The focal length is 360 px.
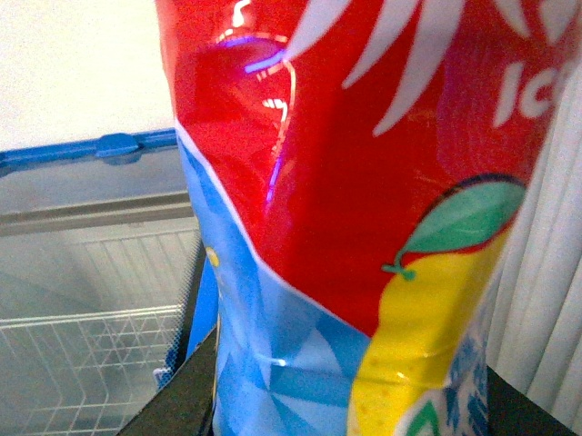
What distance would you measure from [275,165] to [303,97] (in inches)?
0.43

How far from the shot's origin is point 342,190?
5.6cm

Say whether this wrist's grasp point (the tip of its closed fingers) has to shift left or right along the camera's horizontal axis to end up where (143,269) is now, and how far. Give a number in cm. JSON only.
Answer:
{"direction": "left", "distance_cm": 31.4}

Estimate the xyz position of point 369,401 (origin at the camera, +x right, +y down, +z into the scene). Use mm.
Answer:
(13, 30, 59)

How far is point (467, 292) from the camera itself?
0.061 m

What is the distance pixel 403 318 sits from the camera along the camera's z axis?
0.060 metres

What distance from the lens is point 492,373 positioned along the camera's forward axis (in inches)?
2.72

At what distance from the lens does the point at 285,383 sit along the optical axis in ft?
0.196

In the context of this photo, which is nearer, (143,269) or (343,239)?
(343,239)

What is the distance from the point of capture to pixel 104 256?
739 millimetres

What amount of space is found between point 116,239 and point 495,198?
768 millimetres

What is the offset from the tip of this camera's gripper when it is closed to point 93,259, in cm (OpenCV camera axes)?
(-41.7, 5.4, 64.2)

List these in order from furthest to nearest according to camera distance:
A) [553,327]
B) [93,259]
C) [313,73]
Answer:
[93,259] > [553,327] > [313,73]

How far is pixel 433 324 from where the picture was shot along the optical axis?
0.198ft

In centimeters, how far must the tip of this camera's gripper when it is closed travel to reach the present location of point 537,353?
52.2

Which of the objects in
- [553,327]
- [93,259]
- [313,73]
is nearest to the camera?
[313,73]

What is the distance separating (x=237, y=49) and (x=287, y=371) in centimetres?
5.2

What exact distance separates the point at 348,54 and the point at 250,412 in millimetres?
59

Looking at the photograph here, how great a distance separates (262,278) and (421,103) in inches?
1.43

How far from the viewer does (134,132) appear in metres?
0.711

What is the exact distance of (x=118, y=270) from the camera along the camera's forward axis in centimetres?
75.0

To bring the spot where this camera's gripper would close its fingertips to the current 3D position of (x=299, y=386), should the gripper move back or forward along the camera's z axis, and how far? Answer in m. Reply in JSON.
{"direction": "back", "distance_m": 0.040}

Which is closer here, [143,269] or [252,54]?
[252,54]

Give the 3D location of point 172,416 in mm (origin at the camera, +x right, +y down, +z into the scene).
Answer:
(-20, 32, 59)

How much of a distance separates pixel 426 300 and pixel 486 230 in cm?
1.5

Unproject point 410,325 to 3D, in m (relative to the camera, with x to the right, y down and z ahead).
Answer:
(0.020, 0.017, 0.060)

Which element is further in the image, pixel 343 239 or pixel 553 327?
pixel 553 327
